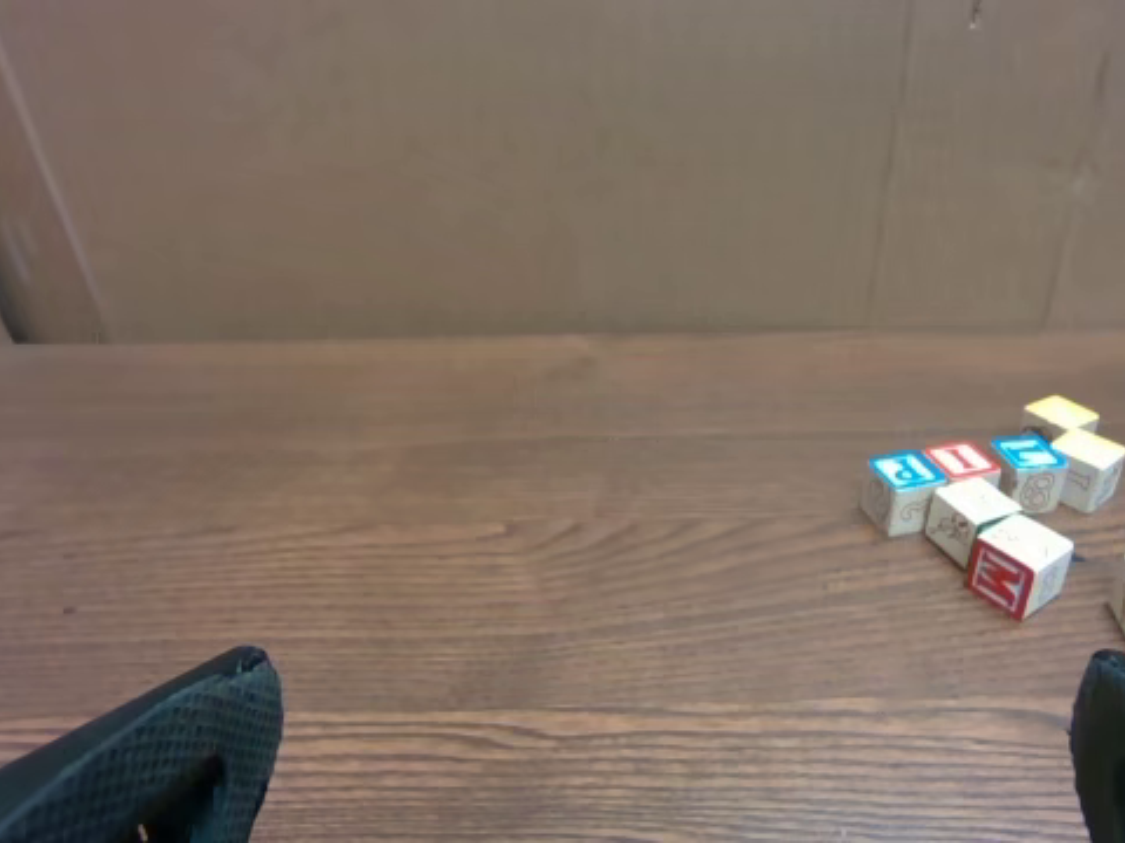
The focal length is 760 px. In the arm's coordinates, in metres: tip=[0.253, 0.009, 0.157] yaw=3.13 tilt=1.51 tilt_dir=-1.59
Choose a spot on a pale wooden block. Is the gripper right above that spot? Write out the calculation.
Pale wooden block: at (1020, 553)
Where the gripper would land: below the image
Offset right in the image ≈ 0.156 m
Offset up in the image ≈ 0.194 m
Image right, in the arm's axes = (cos(yaw), sin(yaw)) = (cos(3.13), sin(3.13)) = (-1.000, 0.012)
Image up, in the arm's axes = (-sin(yaw), cos(yaw)) = (-0.012, -1.000)
Move = offset right × image right + offset up × image up = 0.156 × (-1.000, 0.012) + 0.194 × (-0.012, -1.000) = (-0.158, -0.192) m
New position = tip + move = (0.253, 0.009) + (-0.158, -0.192) = (0.095, -0.183) m
Distance to move = √((-0.158)² + (-0.192)²) = 0.249 m
Lined up (within 0.02 m)? 0.249 ≥ 0.02, so no
